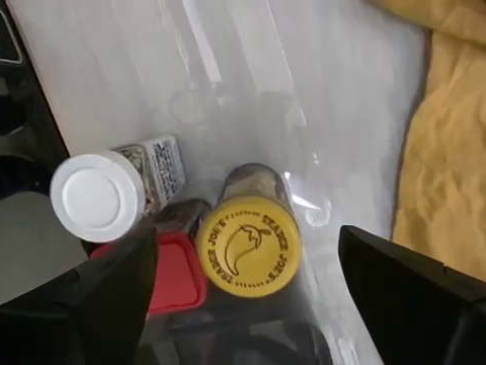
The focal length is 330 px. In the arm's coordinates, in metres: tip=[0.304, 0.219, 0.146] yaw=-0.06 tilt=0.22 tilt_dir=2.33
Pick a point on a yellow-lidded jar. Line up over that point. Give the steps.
Yellow-lidded jar: at (247, 243)
Spot straight below the gripper: (260, 202)
Offset right in the picture ≈ -0.005 m
Offset up in the picture ≈ -0.018 m
Picture right, in the arm's axes = (cos(yaw), sin(yaw)) = (cos(-0.06), sin(-0.06)) = (0.998, -0.060)
Picture up, in the arm's axes = (-sin(yaw), cos(yaw)) = (0.060, 0.998)
Move = offset right * picture right + offset up * picture up = -0.005 * (0.998, -0.060) + (-0.018) * (0.060, 0.998) = (-0.006, -0.018) m
New position = tip + move = (0.304, 0.219) + (-0.006, -0.018) = (0.298, 0.201) m
Distance to move = sqrt((-0.006)^2 + (-0.018)^2) = 0.019 m
Lined up before moving (within 0.02 m)? 0.019 < 0.02, so yes
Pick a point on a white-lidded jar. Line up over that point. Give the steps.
White-lidded jar: at (97, 195)
Spot straight below the gripper: (260, 202)
Offset right in the picture ≈ -0.077 m
Offset up in the picture ≈ 0.002 m
Picture right, in the arm's axes = (cos(yaw), sin(yaw)) = (cos(-0.06), sin(-0.06)) = (0.998, -0.060)
Picture up, in the arm's axes = (-sin(yaw), cos(yaw)) = (0.060, 0.998)
Move = offset right * picture right + offset up * picture up = -0.077 * (0.998, -0.060) + 0.002 * (0.060, 0.998) = (-0.077, 0.007) m
New position = tip + move = (0.304, 0.219) + (-0.077, 0.007) = (0.227, 0.226) m
Distance to move = sqrt((-0.077)^2 + 0.007^2) = 0.077 m
Lined up before moving (within 0.02 m)? 0.077 >= 0.02, so no
